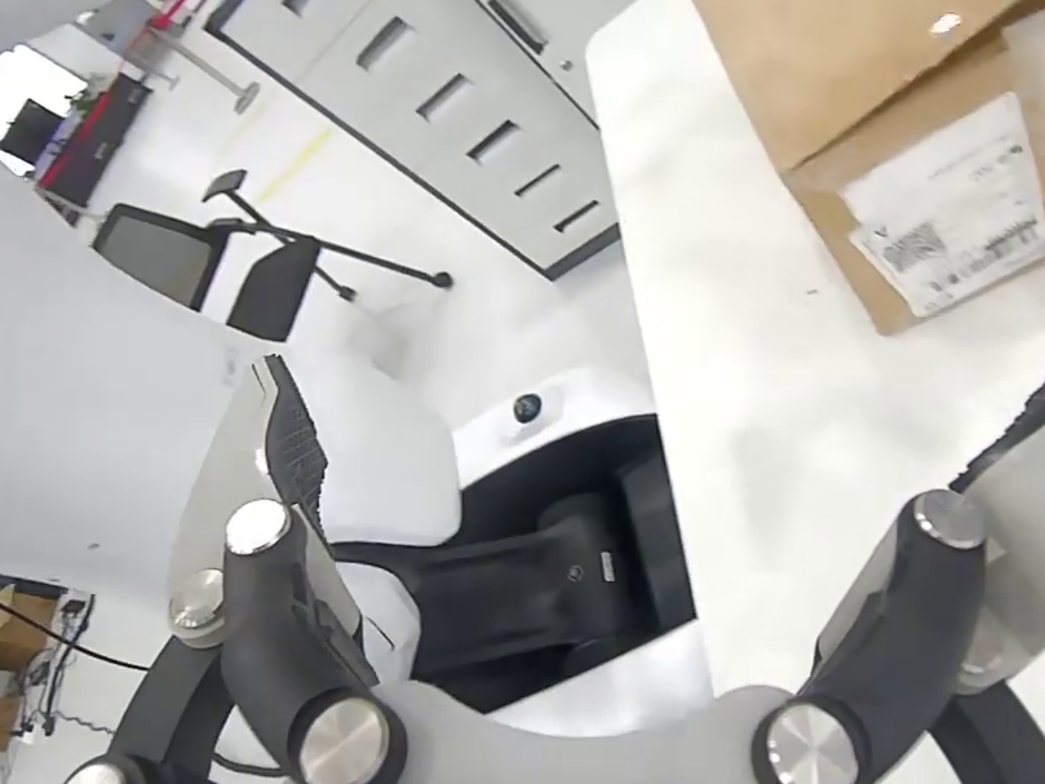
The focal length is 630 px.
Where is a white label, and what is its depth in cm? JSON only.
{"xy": [950, 215], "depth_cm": 30.3}
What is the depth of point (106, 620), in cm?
214.9
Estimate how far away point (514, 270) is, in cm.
160.4
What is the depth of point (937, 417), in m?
0.341
